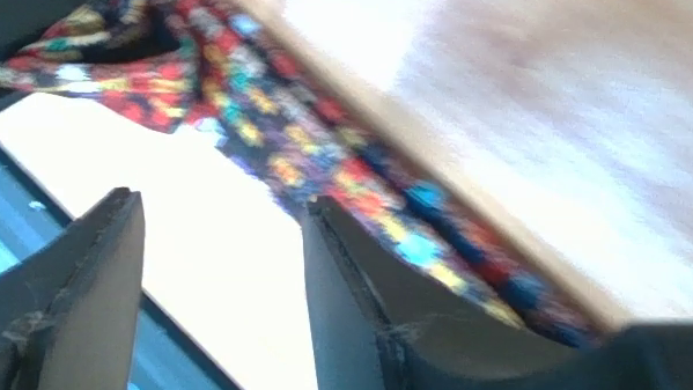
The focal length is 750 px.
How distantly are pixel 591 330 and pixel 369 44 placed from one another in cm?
7.8

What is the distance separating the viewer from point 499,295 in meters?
0.176

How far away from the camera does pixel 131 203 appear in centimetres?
12.8

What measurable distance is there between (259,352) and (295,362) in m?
0.024

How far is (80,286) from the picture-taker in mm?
90

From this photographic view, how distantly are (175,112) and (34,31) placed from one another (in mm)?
42

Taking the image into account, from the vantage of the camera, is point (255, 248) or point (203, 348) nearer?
point (255, 248)

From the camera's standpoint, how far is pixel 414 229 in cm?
17.4

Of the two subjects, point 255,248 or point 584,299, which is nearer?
point 584,299

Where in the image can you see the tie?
[256, 98]

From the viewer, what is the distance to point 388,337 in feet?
0.257

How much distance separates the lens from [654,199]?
0.142 metres

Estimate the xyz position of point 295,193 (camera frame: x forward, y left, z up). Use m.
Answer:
(0.195, 0.014, 0.000)

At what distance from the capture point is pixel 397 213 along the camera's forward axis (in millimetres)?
175

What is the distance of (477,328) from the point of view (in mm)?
83

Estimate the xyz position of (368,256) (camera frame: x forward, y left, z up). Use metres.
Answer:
(0.106, -0.003, -0.008)

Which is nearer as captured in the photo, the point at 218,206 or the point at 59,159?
the point at 218,206

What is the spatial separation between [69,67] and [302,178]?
64mm
